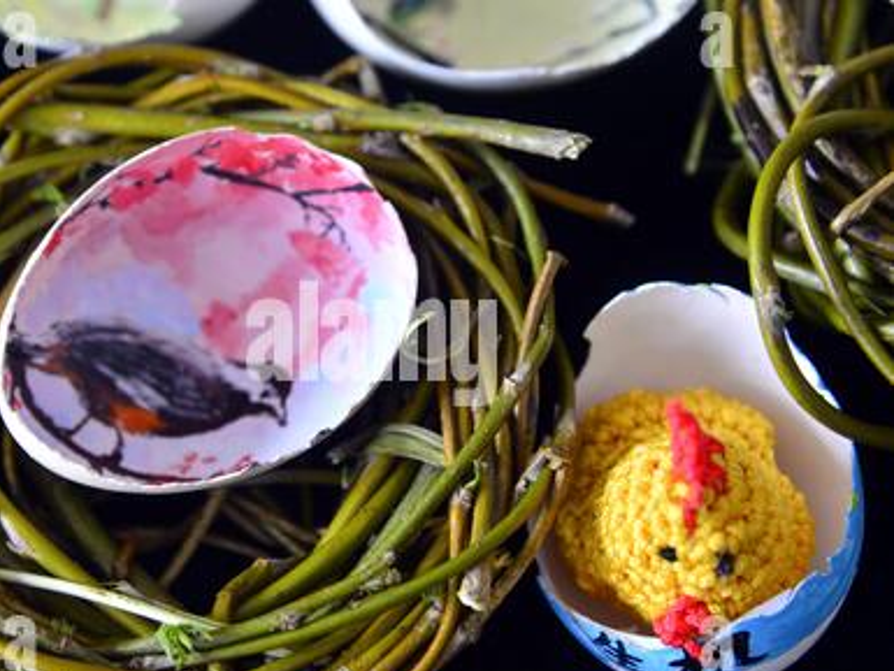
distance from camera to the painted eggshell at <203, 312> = 12.6 in
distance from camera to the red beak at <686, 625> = 11.1 in
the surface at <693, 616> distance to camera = 11.1 in
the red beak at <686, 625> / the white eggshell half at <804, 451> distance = 1.5 in
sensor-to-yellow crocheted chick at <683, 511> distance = 11.0 in
